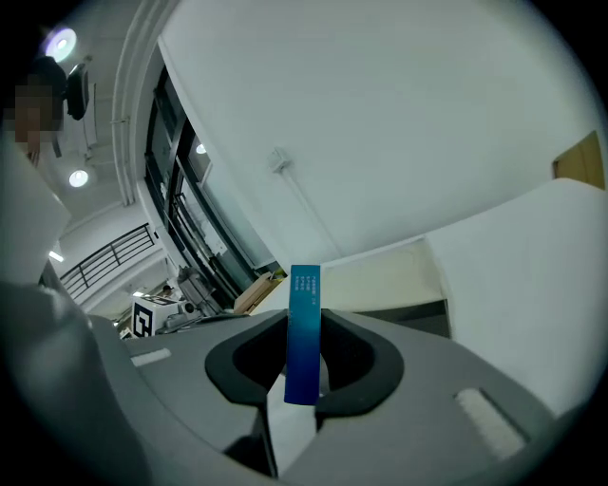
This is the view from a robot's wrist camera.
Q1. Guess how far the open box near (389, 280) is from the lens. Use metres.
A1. 0.207

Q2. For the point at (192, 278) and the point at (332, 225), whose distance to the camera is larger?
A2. point at (192, 278)

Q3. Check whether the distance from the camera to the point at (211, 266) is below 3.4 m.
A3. yes

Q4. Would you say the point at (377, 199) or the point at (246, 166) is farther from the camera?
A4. point at (246, 166)

